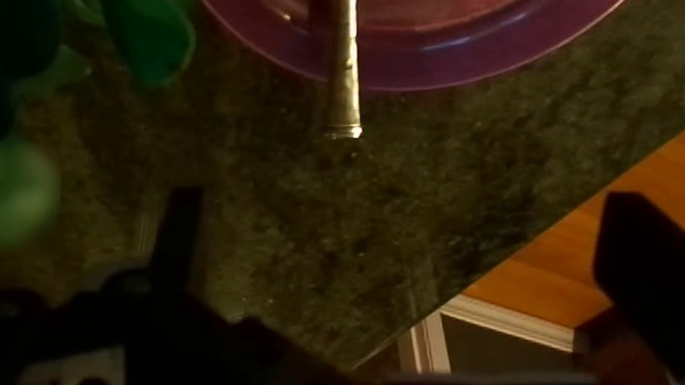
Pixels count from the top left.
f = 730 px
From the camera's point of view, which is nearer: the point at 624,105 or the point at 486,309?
The point at 624,105.
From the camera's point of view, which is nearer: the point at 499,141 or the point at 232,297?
The point at 499,141.
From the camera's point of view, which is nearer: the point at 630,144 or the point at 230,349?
The point at 230,349.
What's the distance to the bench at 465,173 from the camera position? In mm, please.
391 mm.
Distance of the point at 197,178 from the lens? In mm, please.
379 mm.
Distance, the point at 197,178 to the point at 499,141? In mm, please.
155 mm.
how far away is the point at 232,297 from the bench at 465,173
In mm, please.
172 mm.
